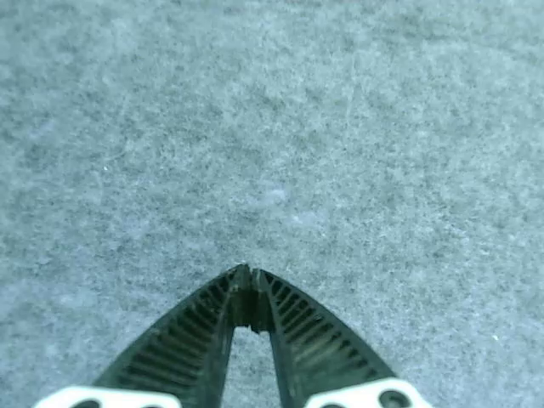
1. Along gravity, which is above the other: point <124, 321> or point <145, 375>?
Point <145, 375>
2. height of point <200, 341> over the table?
1.8 inches
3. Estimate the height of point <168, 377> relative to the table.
2.2 inches
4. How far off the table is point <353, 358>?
2.2 inches
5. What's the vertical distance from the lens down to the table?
5.6 inches
